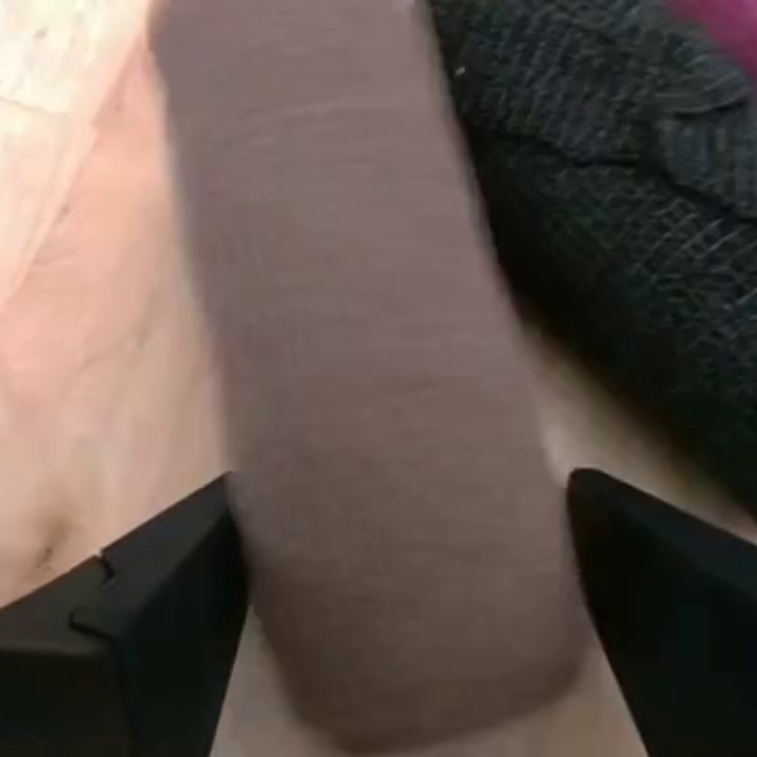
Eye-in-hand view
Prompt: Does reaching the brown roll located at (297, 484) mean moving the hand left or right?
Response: left

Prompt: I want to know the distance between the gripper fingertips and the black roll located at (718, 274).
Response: 5.5 centimetres

